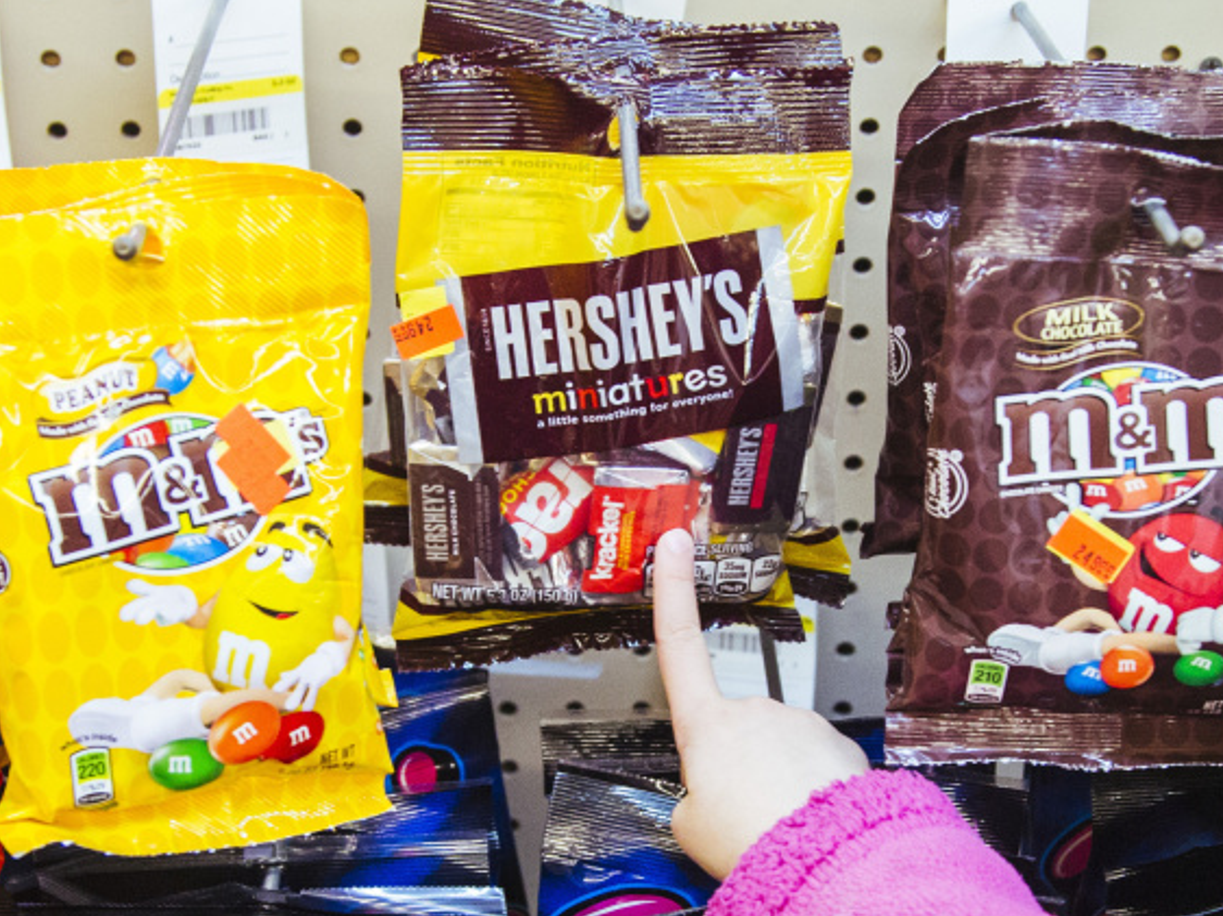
Query: depth from camera for the brown m&m's milk chocolate bag at pixel (1119, 453)
(in cm)
Result: 49.5 cm
Query: Report the depth value at the spot at pixel (1128, 96). (in cm)
Result: 54.1 cm
Query: Guess how far the spot at pixel (1104, 153) is from the lens. (in cm)
Result: 49.1 cm
Query: The spot at pixel (519, 281) is how far from the camera? (in cm)
Result: 50.8 cm
Query: Using depth, how far is the brown m&m's milk chocolate bag at pixel (1119, 453) from the spot at pixel (519, 281)? (in cm)
Result: 17.2 cm
Query: Find the real distance, not the image one, between the spot at pixel (1128, 96) and the spot at pixel (253, 253). (in cm)
Result: 26.2 cm
